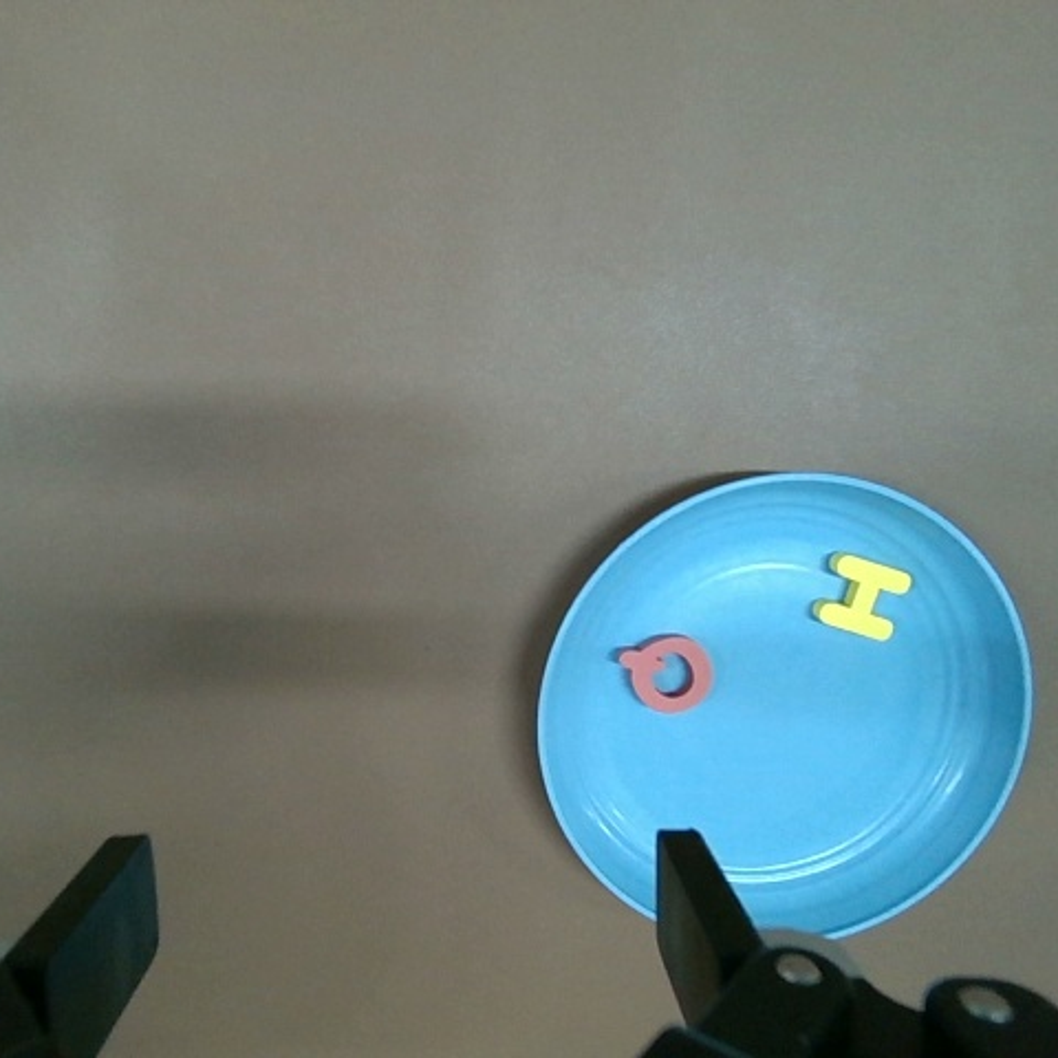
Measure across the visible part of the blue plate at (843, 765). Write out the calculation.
True span ≈ 19.3 cm
Opposite edges: (547, 671), (1027, 728)
Span in the image = √((1027 − 547)² + (728 − 671)²) = 483 px
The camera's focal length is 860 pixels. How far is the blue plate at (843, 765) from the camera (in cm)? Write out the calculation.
Distance = focal length × true span ÷ span in the image = 860 × 19.3 ÷ 483 = 34.4 cm
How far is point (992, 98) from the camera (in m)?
0.324
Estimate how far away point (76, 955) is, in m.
0.118
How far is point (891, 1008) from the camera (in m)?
0.104
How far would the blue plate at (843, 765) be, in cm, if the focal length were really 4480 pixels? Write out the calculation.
Distance = focal length × true span ÷ span in the image = 4480 × 19.3 ÷ 483 = 179.0 cm
